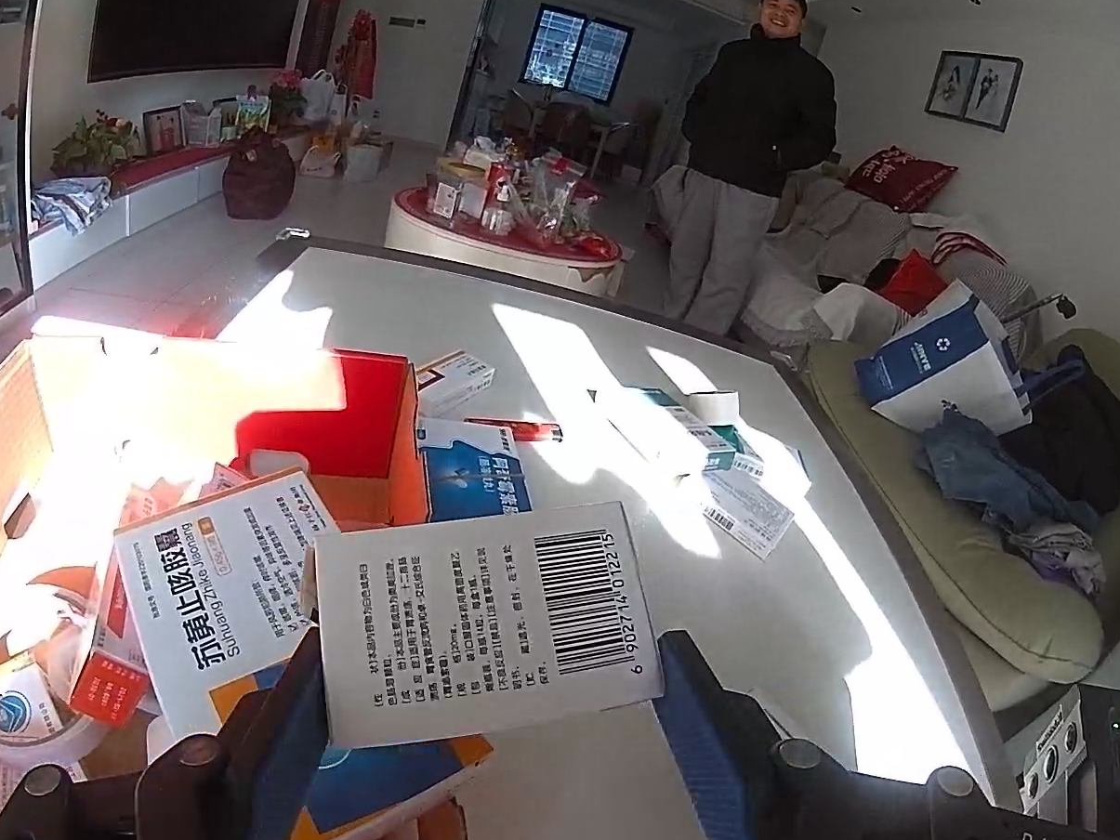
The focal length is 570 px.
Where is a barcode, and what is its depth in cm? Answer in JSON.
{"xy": [586, 603], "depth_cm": 10.3}
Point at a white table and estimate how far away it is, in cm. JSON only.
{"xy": [831, 610], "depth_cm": 37.5}
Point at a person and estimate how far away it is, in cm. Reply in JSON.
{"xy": [747, 154], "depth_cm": 145.6}
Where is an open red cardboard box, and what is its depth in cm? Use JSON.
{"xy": [41, 442], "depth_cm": 27.6}
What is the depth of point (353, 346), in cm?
48.5
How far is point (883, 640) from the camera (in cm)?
36.1
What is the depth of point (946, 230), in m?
1.533
